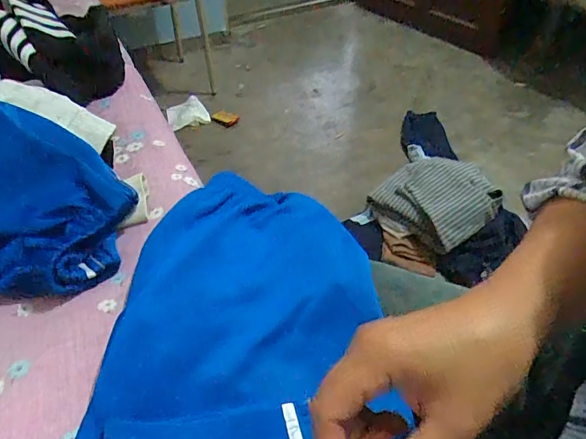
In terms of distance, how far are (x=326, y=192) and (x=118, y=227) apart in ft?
3.091

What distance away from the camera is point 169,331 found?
42.0cm

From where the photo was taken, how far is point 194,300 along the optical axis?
450 mm

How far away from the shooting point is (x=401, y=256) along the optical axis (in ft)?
3.884

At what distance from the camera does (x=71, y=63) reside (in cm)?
80.2

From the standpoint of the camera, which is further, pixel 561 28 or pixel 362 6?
pixel 362 6

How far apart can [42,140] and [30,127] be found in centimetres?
2.2

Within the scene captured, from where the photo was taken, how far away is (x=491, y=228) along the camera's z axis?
3.782 ft

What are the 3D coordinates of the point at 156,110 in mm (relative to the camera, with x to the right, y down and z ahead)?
(-263, -210, 828)

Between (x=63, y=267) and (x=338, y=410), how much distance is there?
1.255 feet

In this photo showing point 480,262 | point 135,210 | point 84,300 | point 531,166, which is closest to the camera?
point 84,300

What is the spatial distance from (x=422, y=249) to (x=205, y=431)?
3.023 ft

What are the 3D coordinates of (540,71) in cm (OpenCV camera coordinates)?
(94.0, -56.2, 169.0)

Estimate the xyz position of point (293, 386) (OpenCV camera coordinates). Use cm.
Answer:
(0.0, 15.5, 40.3)

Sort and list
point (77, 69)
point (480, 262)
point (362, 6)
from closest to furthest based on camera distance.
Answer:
point (77, 69), point (480, 262), point (362, 6)

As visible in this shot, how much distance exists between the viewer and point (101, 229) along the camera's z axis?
0.512 meters

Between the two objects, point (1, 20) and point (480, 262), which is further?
point (480, 262)

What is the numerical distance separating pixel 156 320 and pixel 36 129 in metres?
0.290

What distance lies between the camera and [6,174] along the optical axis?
485mm

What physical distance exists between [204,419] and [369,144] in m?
1.445

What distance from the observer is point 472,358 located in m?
0.222

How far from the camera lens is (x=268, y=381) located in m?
0.406
